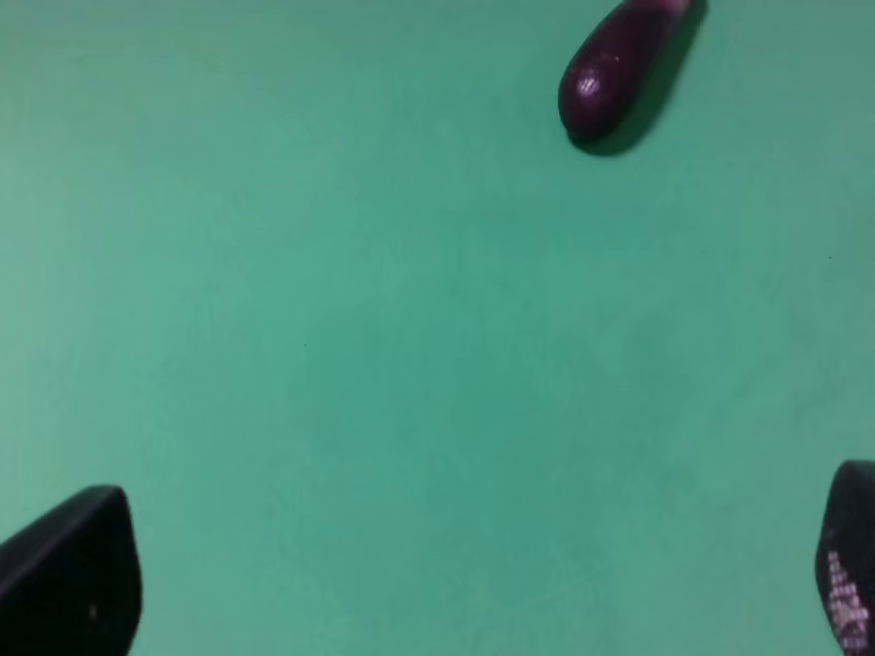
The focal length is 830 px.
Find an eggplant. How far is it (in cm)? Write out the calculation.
Position in the image: (615, 70)
Opposite edges: (584, 42), (645, 78)
Apparent size = sqrt((645 - 584)^2 + (78 - 42)^2) = 71 px
Real size ≈ 3.5 cm
Distance = focal length * real size / apparent size = 830 * 3.5 / 71 = 40.9 cm
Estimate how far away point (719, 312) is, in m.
0.387
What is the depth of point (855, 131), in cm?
43.1
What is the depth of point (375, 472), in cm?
35.4
